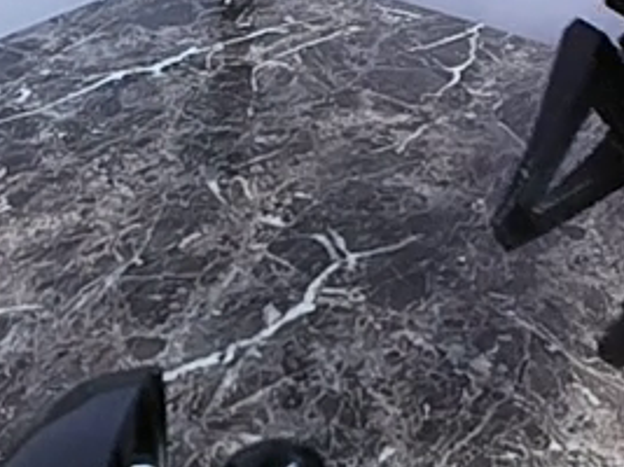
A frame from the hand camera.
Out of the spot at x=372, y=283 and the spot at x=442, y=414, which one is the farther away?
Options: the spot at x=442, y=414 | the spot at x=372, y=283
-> the spot at x=372, y=283
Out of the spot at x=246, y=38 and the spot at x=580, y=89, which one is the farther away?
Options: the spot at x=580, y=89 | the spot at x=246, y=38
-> the spot at x=246, y=38
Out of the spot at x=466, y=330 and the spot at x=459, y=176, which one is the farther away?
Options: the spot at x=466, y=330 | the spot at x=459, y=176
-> the spot at x=459, y=176
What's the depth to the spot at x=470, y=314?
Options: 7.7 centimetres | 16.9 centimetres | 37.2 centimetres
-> 37.2 centimetres
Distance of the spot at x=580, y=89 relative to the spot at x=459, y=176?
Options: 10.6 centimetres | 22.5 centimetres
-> 22.5 centimetres
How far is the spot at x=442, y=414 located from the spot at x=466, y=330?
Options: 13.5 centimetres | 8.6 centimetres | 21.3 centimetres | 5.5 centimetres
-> 5.5 centimetres
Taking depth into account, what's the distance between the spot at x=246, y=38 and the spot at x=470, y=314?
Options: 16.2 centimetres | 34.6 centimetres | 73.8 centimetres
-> 34.6 centimetres
